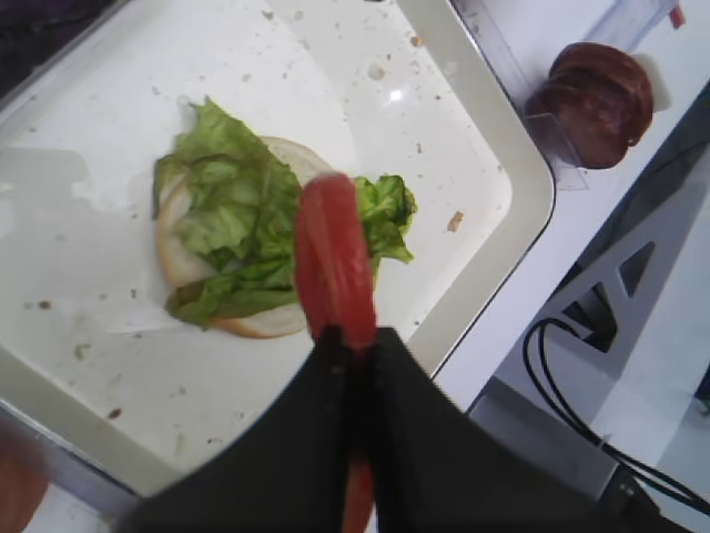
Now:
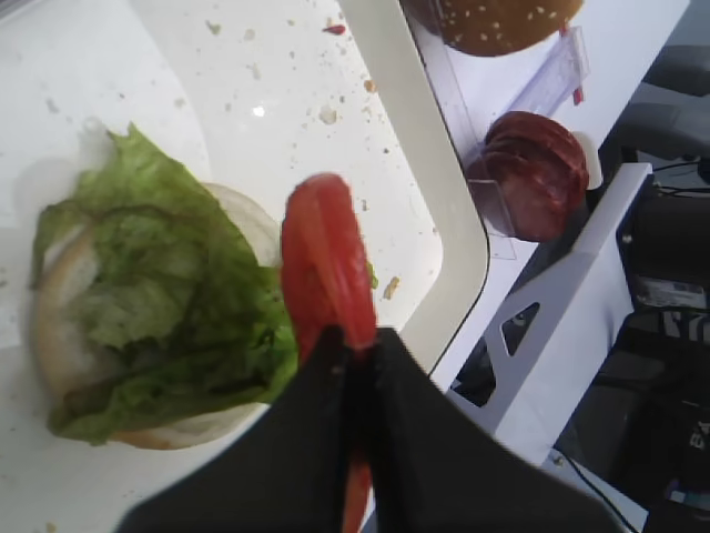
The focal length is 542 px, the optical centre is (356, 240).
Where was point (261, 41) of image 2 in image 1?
[308, 19]
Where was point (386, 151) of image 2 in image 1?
[438, 98]
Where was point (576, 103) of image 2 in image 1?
[676, 27]
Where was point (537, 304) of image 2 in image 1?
[652, 243]
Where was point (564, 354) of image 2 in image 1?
[688, 295]
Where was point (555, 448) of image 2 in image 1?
[696, 396]
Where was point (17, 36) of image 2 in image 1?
[126, 44]
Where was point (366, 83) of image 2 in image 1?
[412, 40]
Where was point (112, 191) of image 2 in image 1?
[196, 146]
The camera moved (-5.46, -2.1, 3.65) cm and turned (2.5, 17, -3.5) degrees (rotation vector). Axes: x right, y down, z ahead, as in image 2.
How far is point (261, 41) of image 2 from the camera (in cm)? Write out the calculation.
In image 1: (308, 19)
Lens distortion: small
Corrected for the turn = (308, 19) rotated by (-2.5, -17, 3.5) degrees = (153, 24)
Parallax in x = 153 - 261 = -108 px
Pixels from centre = 153 - 356 = -203 px
Depth = (focal length * move right - pixels from centre * move ahead) / parallax = (542 * (-5.46) - (-203) * 3.65) / (-108) = (-2959.32 - (-740.95)) / (-108) = -2218.37 / (-108) = 20.5 cm
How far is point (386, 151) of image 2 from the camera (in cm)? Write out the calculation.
In image 1: (438, 98)
Lens distortion: small
Corrected for the turn = (438, 98) rotated by (-2.5, -17, 3.5) degrees = (284, 124)
Parallax in x = 284 - 386 = -102 px
Pixels from centre = 284 - 356 = -72 px
Depth = (focal length * move right - pixels from centre * move ahead) / parallax = (542 * (-5.46) - (-72) * 3.65) / (-102) = (-2959.32 - (-262.8)) / (-102) = -2696.52 / (-102) = 26.4 cm
